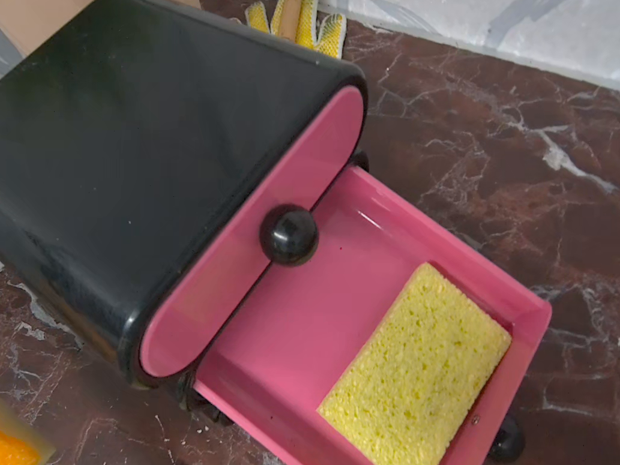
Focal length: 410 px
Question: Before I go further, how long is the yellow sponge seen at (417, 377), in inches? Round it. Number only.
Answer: 5

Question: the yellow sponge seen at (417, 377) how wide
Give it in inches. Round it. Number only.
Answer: 3

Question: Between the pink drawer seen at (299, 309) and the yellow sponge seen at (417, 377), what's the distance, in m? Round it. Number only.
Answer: 0.09

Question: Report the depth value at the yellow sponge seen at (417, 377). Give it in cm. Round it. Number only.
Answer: 26

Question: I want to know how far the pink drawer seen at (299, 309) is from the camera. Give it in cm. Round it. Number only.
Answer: 28

